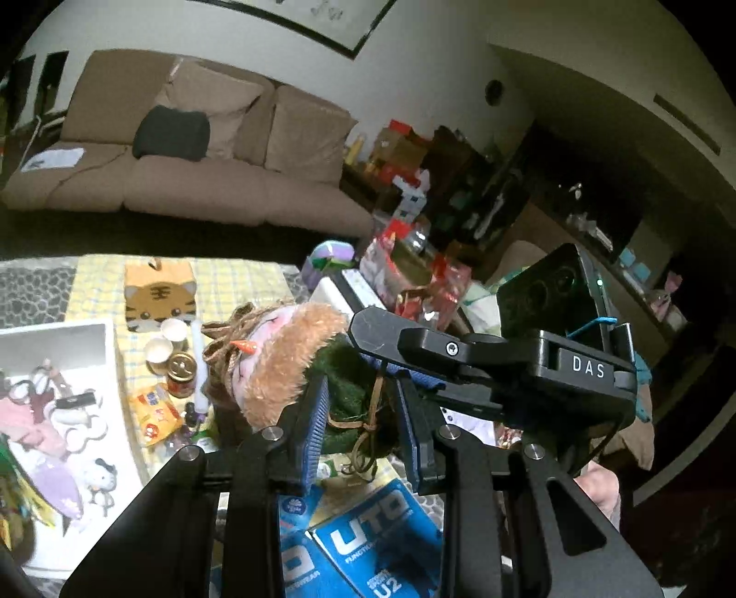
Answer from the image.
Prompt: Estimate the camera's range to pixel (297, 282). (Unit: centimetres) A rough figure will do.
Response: Approximately 75 centimetres.

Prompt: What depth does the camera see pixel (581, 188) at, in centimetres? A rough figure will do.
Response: Its depth is about 143 centimetres.

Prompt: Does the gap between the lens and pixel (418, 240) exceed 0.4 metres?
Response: yes

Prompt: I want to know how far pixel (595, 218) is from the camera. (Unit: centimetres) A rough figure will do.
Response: That's 140 centimetres.

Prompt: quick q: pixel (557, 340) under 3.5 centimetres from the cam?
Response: no

